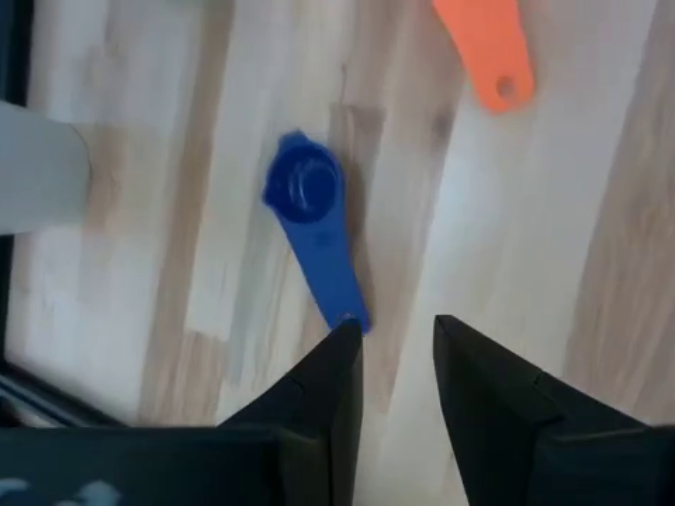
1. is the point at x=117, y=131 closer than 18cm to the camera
no
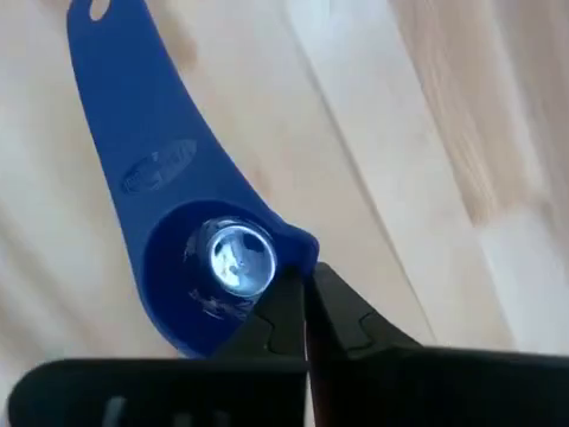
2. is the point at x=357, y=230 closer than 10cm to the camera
no
